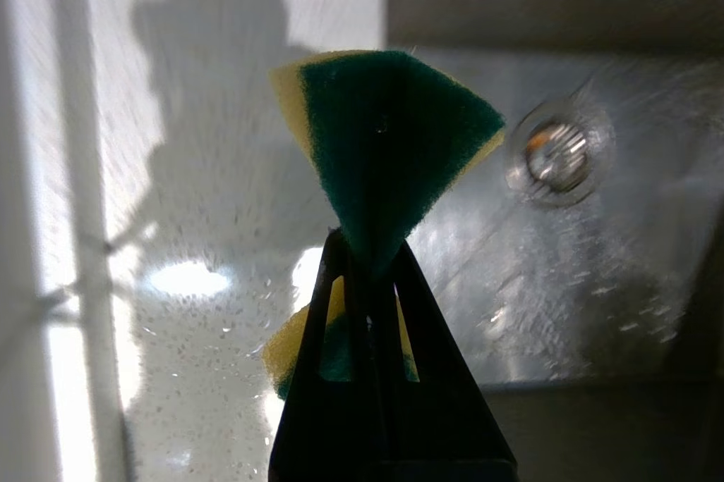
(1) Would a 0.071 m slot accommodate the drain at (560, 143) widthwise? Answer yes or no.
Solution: no
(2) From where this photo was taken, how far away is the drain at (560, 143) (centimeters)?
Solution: 52.5 cm
